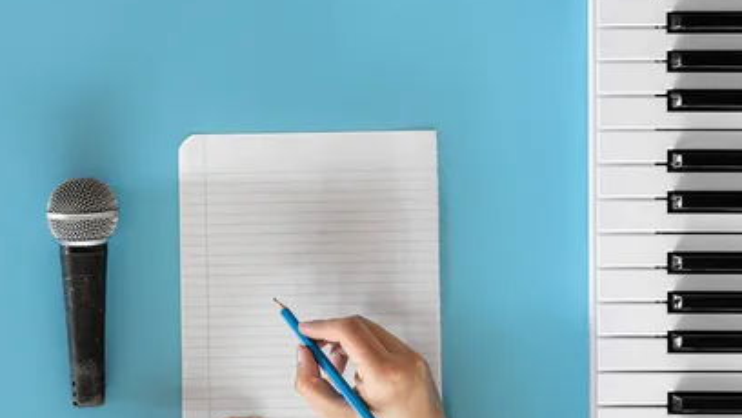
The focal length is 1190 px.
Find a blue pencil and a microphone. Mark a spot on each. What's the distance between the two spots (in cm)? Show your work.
Blue pencil: at (357, 402), depth ≈ 83.7 cm
Microphone: at (84, 278), depth ≈ 86.6 cm
Difference in the image plane ≈ 21.9 cm
Depth difference = 86.6 − 83.7 = 2.9 cm
Straight-line distance = √(difference in the image plane² + depth difference²) = √(21.9² + 2.9²) = 22.1 cm
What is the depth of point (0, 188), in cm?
89.7
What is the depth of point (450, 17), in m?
0.888
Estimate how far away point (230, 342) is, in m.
0.892
